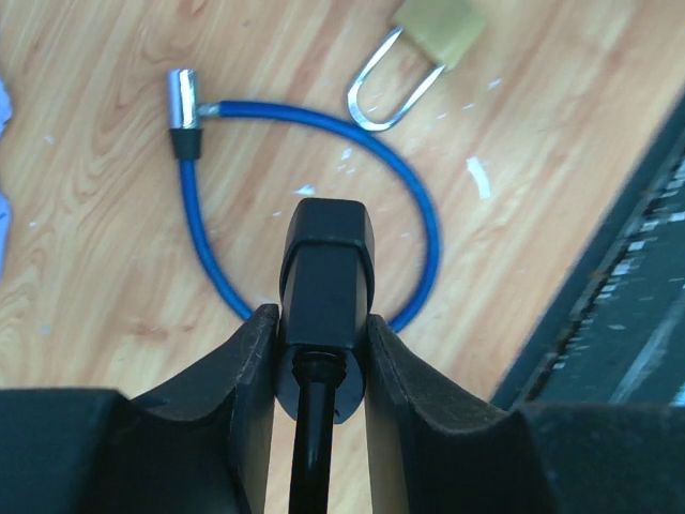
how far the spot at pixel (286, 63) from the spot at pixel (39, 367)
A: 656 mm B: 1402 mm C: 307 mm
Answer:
C
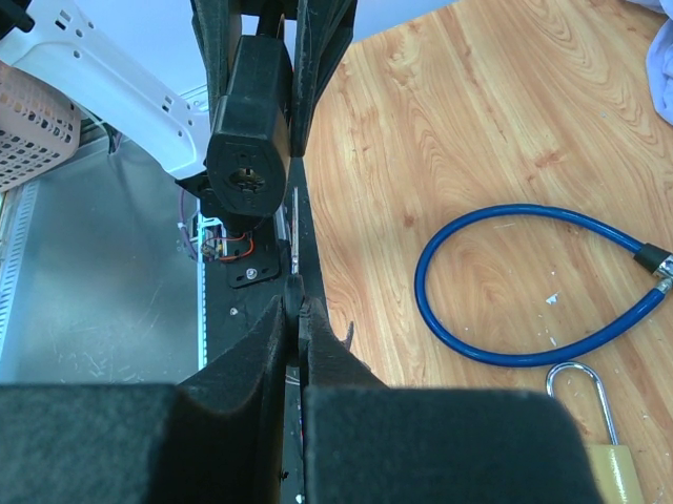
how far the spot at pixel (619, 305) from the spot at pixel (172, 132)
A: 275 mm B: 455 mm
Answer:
B
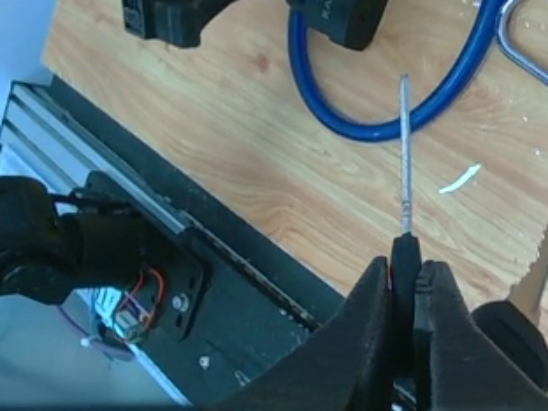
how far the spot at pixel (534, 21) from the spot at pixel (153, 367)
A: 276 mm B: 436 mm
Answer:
B
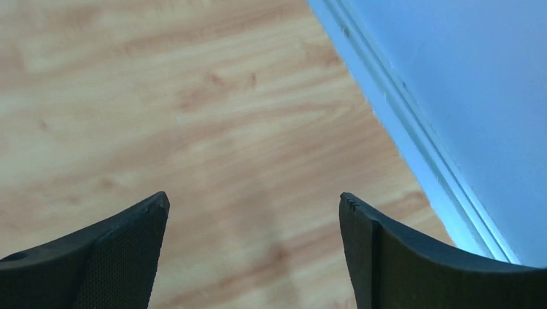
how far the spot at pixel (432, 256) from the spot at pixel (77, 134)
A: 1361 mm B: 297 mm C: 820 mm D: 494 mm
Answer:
B
